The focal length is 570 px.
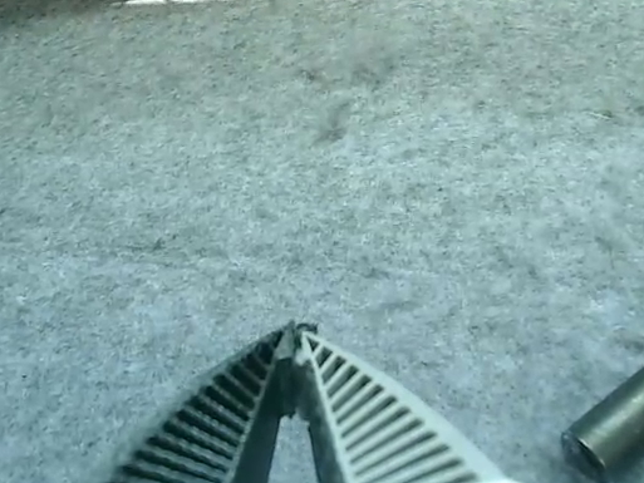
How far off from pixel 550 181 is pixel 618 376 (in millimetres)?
83

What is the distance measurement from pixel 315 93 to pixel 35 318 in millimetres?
163

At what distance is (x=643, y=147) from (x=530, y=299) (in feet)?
0.29

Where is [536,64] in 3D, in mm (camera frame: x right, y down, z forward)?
(102, -84, 269)

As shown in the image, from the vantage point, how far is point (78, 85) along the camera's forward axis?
12.67 inches

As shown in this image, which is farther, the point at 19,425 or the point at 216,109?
the point at 216,109

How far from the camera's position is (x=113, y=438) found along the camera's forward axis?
0.20m

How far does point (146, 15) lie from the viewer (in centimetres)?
35.3

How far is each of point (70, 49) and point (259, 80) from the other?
0.13 m

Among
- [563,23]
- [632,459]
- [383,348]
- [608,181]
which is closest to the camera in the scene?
[632,459]

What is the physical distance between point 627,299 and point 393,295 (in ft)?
0.26

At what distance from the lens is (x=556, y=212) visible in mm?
219

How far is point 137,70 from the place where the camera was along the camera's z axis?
320mm

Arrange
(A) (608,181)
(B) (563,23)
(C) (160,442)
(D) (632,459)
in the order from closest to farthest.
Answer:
(C) (160,442) → (D) (632,459) → (A) (608,181) → (B) (563,23)

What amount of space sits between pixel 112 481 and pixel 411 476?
4.3 centimetres

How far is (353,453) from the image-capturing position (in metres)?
0.09

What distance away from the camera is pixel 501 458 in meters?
0.17

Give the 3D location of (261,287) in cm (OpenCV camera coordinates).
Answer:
(-2.4, 1.8, 22.1)

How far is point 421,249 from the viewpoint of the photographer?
21.9 cm

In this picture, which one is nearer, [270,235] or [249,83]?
[270,235]

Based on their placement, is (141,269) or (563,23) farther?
(563,23)

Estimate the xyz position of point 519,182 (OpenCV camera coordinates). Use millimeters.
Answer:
(80, -24, 229)

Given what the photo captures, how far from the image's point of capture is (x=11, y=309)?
23.6cm
